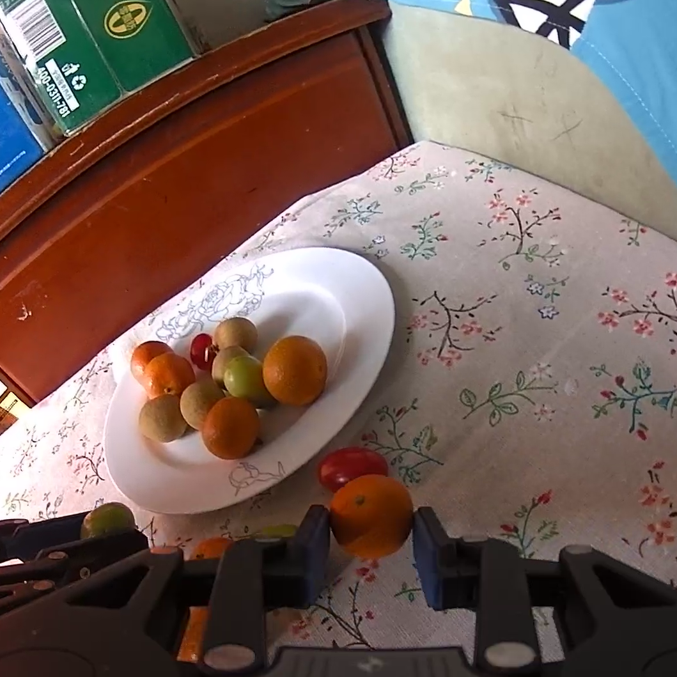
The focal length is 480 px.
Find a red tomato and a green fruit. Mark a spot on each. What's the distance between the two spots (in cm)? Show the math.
Red tomato: at (344, 465), depth ~ 19.8 cm
Green fruit: at (107, 519), depth ~ 19.4 cm
Offset across the image ~ 11.6 cm
Depth offset = 19.8 - 19.4 = 0.4 cm
Total distance = sqrt(offset across the image**2 + depth offset**2) = sqrt(11.6**2 + 0.4**2) = 11.6 cm
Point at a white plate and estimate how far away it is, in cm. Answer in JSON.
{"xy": [323, 294], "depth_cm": 29.3}
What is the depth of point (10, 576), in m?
0.124
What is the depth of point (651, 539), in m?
0.145
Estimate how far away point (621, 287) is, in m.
0.214
